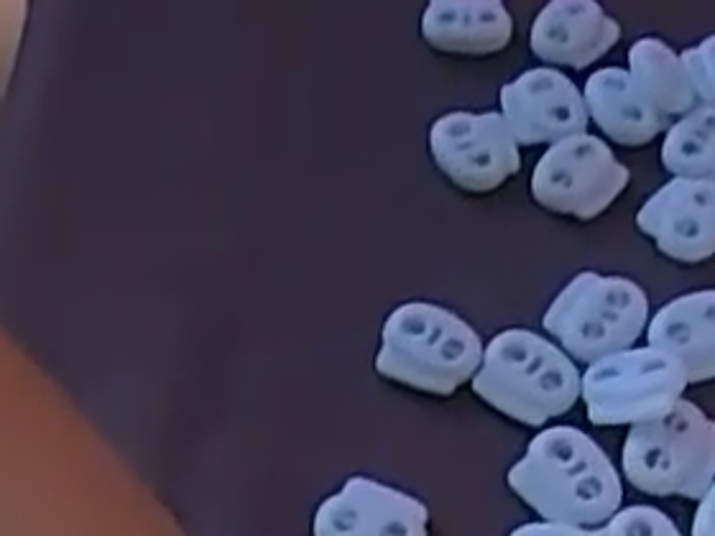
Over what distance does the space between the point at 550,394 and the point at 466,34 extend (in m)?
0.112

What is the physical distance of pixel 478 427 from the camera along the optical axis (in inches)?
13.66

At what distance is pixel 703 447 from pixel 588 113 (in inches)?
3.71

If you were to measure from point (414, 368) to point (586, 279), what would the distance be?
45 millimetres

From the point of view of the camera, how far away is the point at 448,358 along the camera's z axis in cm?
35.4

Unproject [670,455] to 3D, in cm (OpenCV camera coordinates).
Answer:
(6.5, 3.9, 33.7)

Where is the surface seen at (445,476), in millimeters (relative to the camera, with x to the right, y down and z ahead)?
(18, 43, 339)

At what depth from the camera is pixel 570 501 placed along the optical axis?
0.333 metres

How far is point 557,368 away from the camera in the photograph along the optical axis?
1.149 feet

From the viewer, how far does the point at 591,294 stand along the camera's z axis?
0.361 metres

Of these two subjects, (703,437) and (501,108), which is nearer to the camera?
(703,437)

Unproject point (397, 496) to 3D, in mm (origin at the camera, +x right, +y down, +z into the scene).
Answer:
(8, 47, 333)

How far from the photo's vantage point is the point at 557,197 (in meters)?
0.383

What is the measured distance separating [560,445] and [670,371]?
0.029 metres

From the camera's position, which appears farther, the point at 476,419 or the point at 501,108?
the point at 501,108

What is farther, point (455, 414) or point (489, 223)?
point (489, 223)

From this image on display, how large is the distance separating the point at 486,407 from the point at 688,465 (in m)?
0.044

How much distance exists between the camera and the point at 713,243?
1.232 ft

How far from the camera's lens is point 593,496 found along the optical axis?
333mm

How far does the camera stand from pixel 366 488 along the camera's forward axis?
1.097 feet

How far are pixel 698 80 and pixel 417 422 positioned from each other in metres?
0.119
